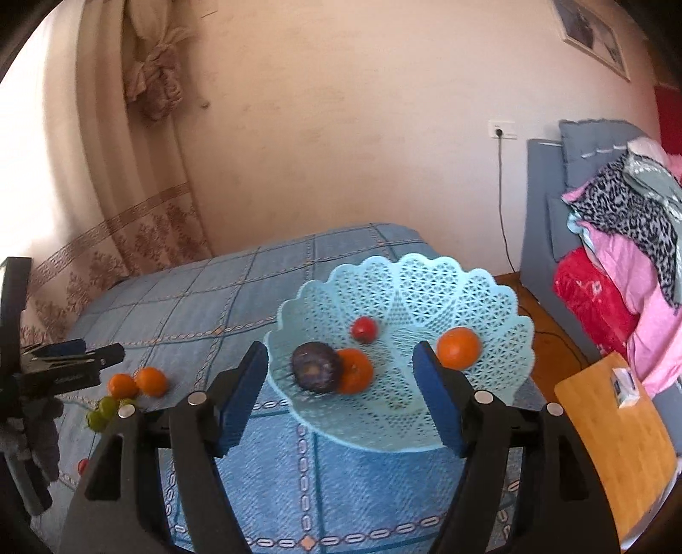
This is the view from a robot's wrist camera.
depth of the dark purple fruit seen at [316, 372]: 18 centimetres
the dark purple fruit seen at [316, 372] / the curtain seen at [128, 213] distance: 90 centimetres
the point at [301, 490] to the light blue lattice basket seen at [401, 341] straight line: 16 centimetres
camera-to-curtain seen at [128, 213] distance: 66 centimetres
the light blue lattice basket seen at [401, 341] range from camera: 25 centimetres
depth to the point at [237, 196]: 110 centimetres
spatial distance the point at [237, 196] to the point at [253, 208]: 10 centimetres
